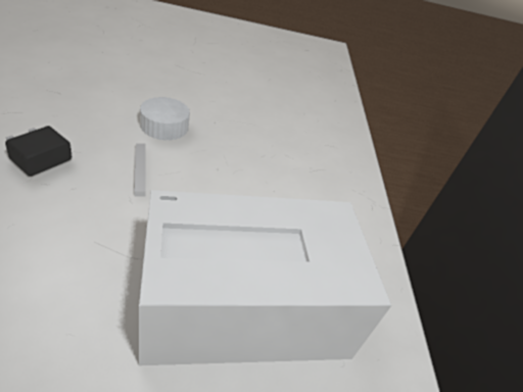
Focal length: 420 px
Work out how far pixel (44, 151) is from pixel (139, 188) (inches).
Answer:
3.6
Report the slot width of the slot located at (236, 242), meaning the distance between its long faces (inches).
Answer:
1.2
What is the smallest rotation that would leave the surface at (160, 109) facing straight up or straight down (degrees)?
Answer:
0
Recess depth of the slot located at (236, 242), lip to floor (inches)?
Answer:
0.2
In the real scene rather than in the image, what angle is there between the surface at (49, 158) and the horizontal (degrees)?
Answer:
90
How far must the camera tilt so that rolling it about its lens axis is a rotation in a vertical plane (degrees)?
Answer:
41
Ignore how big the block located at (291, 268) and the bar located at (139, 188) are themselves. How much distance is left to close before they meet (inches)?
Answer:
2.8
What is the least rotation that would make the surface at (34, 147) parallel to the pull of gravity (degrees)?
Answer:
89
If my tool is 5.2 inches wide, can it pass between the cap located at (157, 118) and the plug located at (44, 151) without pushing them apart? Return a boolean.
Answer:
false
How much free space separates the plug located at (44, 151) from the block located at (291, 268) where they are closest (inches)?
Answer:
5.5
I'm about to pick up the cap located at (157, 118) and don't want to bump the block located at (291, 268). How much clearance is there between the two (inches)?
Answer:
6.4
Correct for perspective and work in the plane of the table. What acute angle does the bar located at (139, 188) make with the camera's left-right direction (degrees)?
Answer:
78
